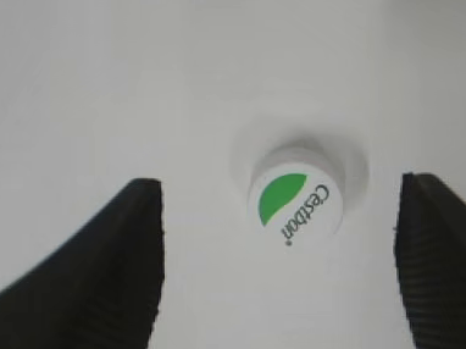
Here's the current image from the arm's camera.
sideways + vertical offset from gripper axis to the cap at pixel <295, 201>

It's 0.006 meters to the right and 0.043 meters down.

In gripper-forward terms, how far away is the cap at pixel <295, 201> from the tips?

0.069 meters in the pointing direction.

